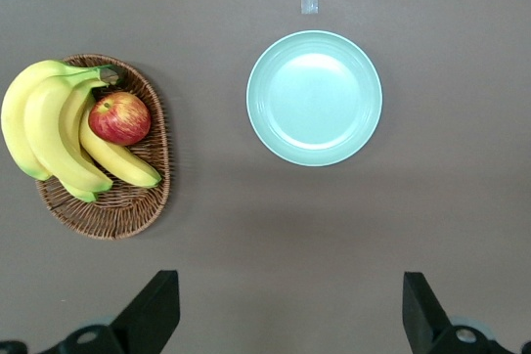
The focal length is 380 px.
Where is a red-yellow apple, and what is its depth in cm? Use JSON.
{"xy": [120, 121], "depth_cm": 50.7}
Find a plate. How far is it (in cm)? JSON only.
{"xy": [314, 98], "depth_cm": 57.3}
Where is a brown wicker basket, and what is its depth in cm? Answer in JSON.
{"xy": [127, 209], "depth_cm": 59.7}
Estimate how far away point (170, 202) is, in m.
0.603
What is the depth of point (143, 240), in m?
0.613
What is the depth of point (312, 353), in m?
0.635
